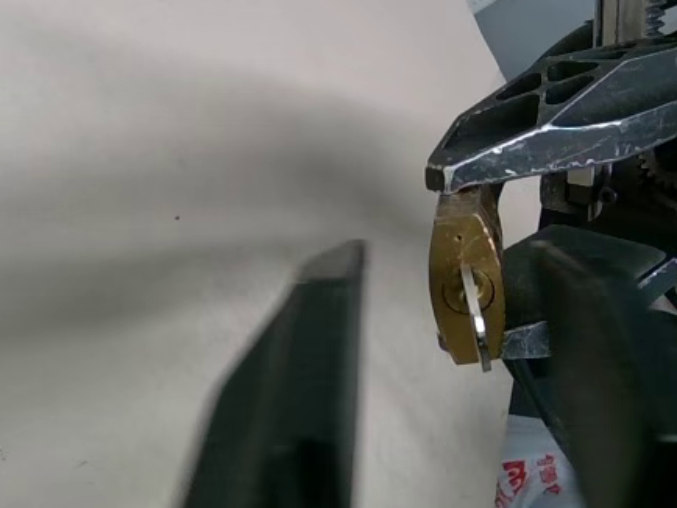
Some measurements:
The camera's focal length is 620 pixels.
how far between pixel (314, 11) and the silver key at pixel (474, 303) Around 285 millimeters, point to point.
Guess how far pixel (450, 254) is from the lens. Its depth is about 102 millimeters.
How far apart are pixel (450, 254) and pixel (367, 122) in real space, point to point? Looks like 259 millimeters.
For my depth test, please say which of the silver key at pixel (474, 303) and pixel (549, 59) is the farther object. Pixel (549, 59) is further.
